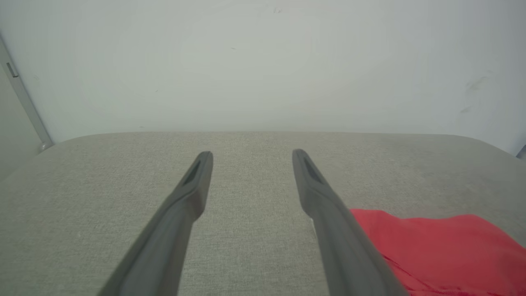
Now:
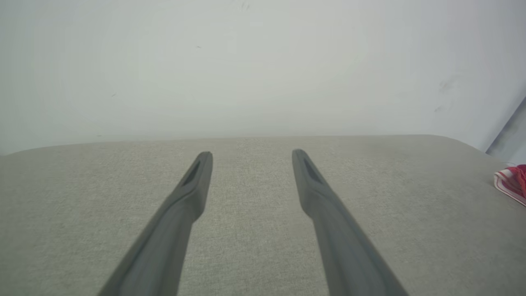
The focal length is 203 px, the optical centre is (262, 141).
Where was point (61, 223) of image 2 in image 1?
[130, 192]
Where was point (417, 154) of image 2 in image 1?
[439, 151]
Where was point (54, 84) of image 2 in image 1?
[107, 80]
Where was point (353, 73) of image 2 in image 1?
[377, 73]
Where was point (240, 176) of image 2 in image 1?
[272, 163]
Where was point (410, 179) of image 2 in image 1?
[431, 173]
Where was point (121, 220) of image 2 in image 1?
hidden
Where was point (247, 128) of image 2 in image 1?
[273, 124]
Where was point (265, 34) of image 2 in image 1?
[294, 36]
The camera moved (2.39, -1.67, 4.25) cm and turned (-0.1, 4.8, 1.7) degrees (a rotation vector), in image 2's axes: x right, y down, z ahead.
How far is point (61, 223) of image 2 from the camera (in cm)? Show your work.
Match in image 1: (130, 192)
Lens distortion: too large to triangulate
Depth by eye ≈ 21.7 cm
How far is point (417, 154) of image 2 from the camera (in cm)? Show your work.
Match in image 1: (439, 151)
Lens distortion: too large to triangulate
Depth by eye ≈ 42.2 cm
